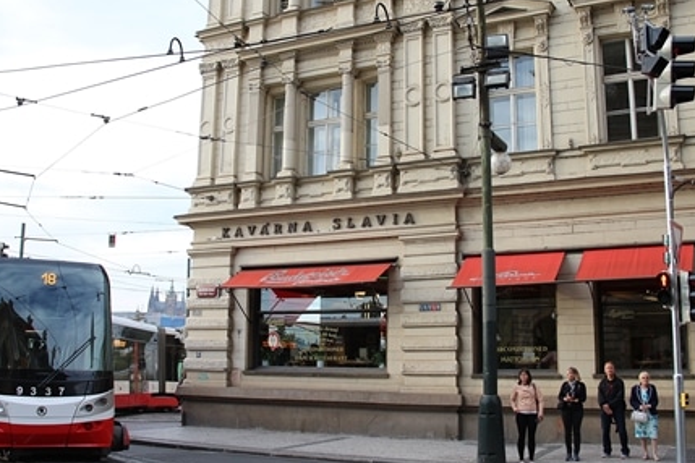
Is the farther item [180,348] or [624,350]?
[180,348]

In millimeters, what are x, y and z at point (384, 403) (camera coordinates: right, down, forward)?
(872, 4036, 19190)

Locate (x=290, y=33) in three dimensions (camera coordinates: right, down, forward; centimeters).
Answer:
(-159, -557, 2272)

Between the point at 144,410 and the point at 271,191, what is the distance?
11092mm

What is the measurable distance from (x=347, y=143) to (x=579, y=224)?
6.48m

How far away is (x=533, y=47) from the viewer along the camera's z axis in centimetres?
1944

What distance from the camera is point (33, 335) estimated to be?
542 inches

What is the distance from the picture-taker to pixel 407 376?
19284 mm

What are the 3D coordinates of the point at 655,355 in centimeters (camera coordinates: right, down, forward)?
(649, 261, 1727)

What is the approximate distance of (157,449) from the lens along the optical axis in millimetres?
17466

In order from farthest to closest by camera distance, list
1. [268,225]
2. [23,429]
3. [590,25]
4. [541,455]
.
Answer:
[268,225], [590,25], [541,455], [23,429]

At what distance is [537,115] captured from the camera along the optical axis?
19314 millimetres

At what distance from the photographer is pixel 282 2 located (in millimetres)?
23722

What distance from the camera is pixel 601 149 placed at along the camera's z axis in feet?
59.3

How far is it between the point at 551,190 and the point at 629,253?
220 cm

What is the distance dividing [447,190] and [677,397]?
7605 millimetres

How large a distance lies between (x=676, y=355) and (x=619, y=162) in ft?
19.2

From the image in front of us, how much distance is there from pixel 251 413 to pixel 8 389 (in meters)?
8.82

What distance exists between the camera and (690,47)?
12.8 m

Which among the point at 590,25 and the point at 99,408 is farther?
the point at 590,25

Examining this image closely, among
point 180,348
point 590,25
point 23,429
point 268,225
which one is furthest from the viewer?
point 180,348

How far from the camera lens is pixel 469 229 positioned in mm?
19352

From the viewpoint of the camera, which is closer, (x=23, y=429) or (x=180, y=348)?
(x=23, y=429)
